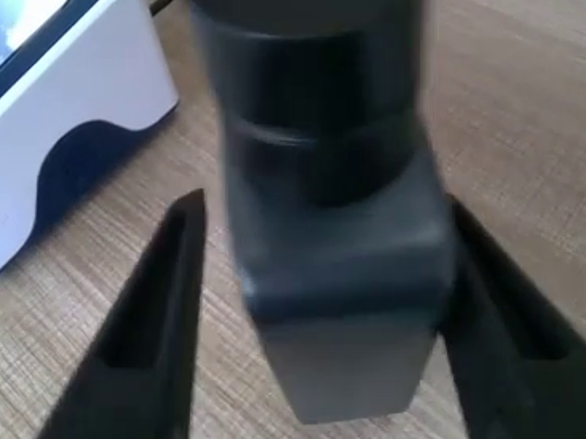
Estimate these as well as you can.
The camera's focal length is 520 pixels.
Find the distance between the point at (79, 185) and the dark box at (316, 280). [centimeters] Round it.
about 15cm
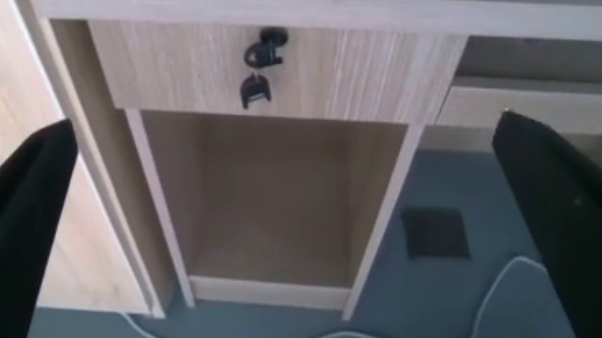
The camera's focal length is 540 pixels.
Find the distance between the keyed drawer at (264, 66) and the point at (18, 35). [centimeters] Round it.
about 20cm
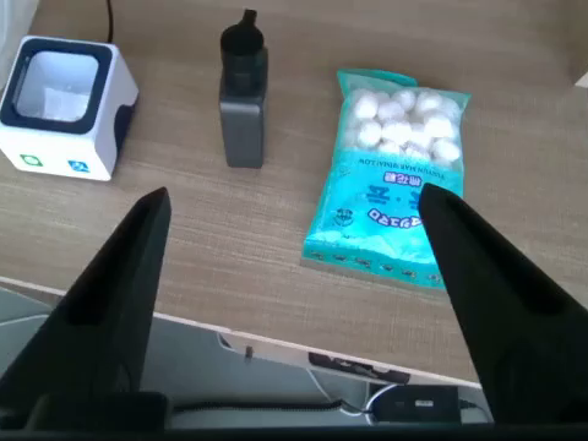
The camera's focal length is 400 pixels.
Find the distance between the point at (58, 338) and the black pump cap at (243, 43). [centimeters] Round it.
about 26cm
